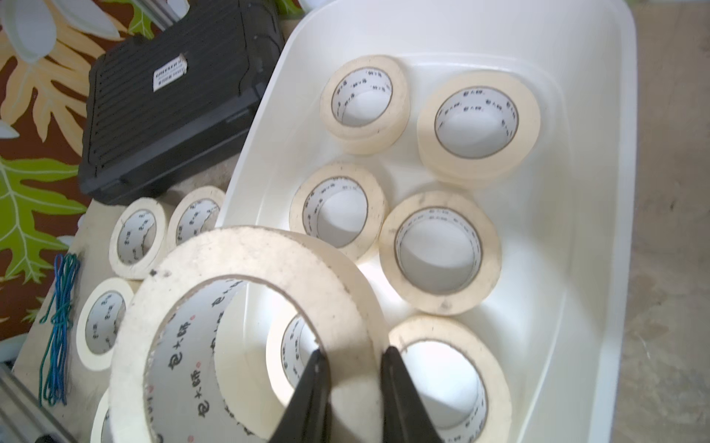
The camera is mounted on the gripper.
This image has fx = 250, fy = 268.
After mirroring the image top-to-bottom, is the removed art tape roll seen at (137, 246) on the right or left side?
Answer:
left
To spot the removed art tape roll seen at (137, 246) near the beginning of an edge-to-edge sweep of the photo, should the sweep begin at the right or left edge?
Answer:
left
